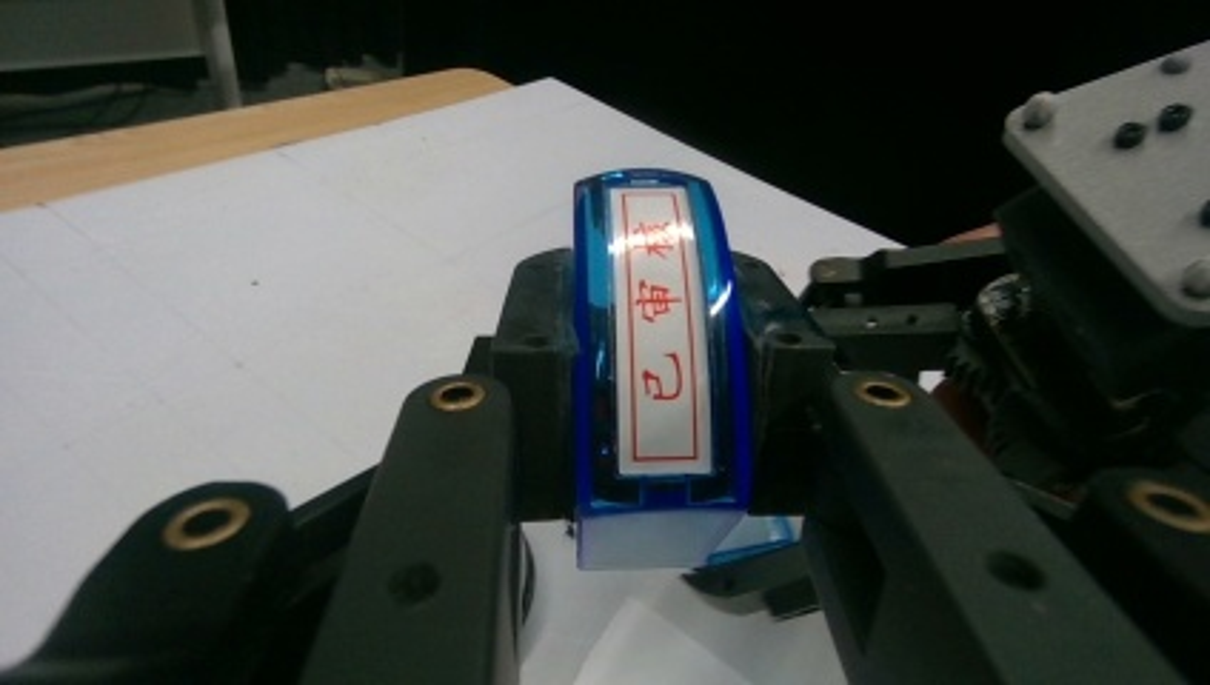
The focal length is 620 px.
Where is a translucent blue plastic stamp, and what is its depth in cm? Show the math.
Position in the image: (660, 372)
Endpoints: (577, 368), (743, 368)
Apparent size = 743 - 577 = 166 px
Physical size ≈ 2.3 cm
Distance from the camera = focal length · physical size / apparent size = 620 · 2.3 / 166 = 8.6 cm
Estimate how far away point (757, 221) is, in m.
0.455
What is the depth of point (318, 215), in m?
0.341
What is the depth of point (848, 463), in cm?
6.9
